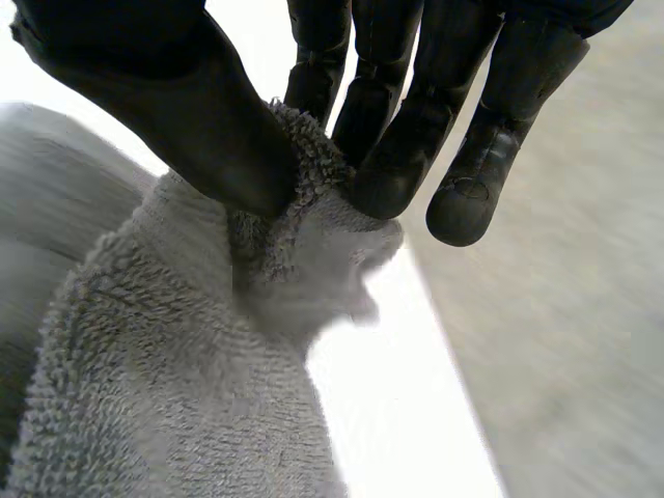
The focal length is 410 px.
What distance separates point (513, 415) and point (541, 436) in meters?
0.04

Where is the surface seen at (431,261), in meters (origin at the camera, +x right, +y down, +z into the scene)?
(0.169, 0.027, 0.674)

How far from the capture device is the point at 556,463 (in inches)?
19.39

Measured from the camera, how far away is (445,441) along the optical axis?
453 mm

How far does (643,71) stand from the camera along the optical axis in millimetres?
586

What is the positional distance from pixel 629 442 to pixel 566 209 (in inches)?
11.82

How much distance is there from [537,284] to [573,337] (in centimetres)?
8.1

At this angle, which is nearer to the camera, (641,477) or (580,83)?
(641,477)

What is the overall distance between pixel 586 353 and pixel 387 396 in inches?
11.38

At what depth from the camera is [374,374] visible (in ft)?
1.31

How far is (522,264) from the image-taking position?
1.929 feet

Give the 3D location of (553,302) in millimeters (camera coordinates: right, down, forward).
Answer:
(305, 77, 550)

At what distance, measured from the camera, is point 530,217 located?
1.977ft

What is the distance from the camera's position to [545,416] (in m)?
0.51

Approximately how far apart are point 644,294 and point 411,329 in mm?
286

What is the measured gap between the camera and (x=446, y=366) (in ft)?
1.87

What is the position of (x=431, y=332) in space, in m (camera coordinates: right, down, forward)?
(0.147, 0.125, 0.587)

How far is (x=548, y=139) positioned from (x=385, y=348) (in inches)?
17.21

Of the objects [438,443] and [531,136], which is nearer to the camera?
[438,443]

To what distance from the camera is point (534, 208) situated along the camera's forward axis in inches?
23.81
